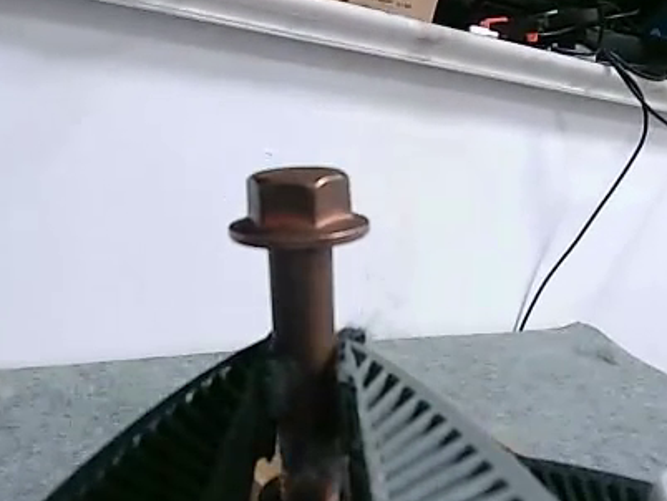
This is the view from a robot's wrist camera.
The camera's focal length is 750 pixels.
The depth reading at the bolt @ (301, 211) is 4.3 inches.
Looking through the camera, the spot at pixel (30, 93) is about 17.0 inches away.
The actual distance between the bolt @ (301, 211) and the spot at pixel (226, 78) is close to 16.1 inches.
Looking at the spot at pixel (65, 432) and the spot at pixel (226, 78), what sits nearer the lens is the spot at pixel (65, 432).
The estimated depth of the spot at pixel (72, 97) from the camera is 17.6 inches.
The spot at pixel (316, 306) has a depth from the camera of 4.5 inches.
